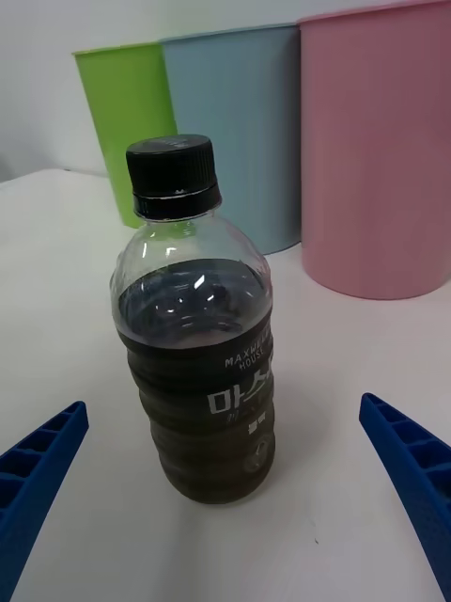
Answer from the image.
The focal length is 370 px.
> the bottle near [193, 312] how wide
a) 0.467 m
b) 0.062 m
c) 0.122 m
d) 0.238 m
b
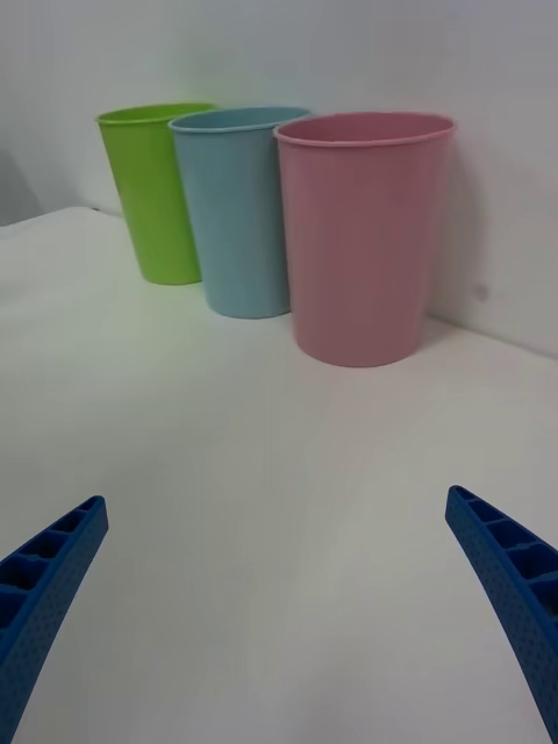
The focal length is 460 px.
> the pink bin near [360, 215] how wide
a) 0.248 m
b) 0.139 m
b
